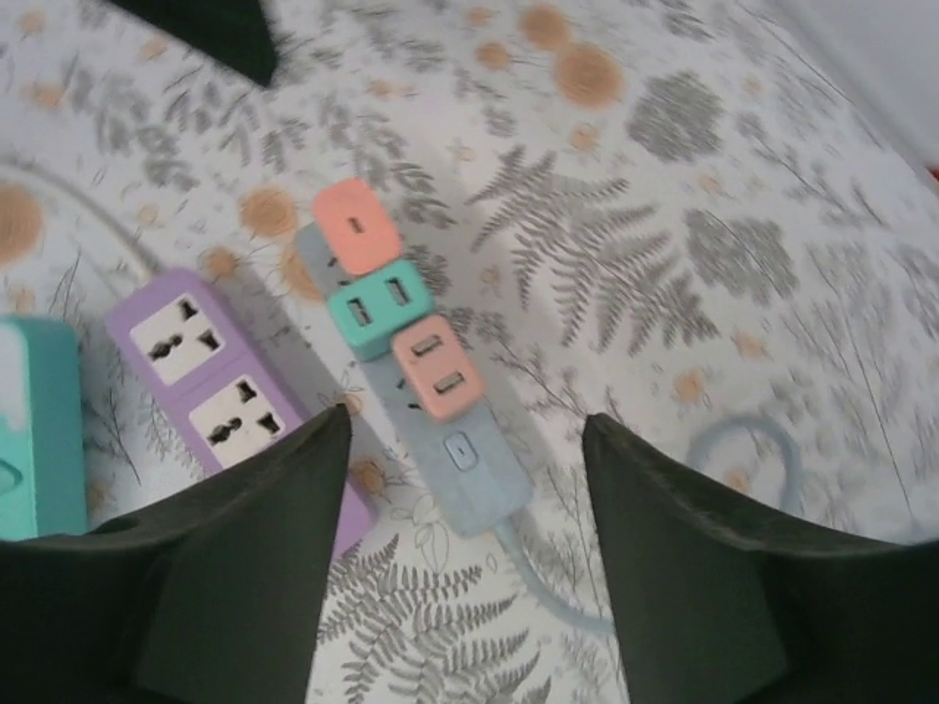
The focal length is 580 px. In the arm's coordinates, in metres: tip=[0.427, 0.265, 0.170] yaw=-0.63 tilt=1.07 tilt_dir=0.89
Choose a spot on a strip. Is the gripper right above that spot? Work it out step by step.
Strip: at (468, 455)
Going straight down, the gripper lands at: (446, 444)
Gap right in the image ≈ 0.011 m
Gap up in the image ≈ -0.005 m
Image right, in the arm's axes = (cos(yaw), sin(yaw)) = (cos(-0.63), sin(-0.63)) = (0.808, -0.589)
Image up, in the arm's axes = (-sin(yaw), cos(yaw)) = (0.589, 0.808)
Move = gap right · image right + gap up · image up = 0.011 · (0.808, -0.589) + (-0.005) · (0.589, 0.808) = (0.006, -0.011) m
Goal = tip + move = (0.427, 0.265) + (0.006, -0.011) = (0.433, 0.254) m
Distance to move = √(0.006² + (-0.011)²) = 0.013 m
Lined up (within 0.02 m)? 0.013 < 0.02, so yes
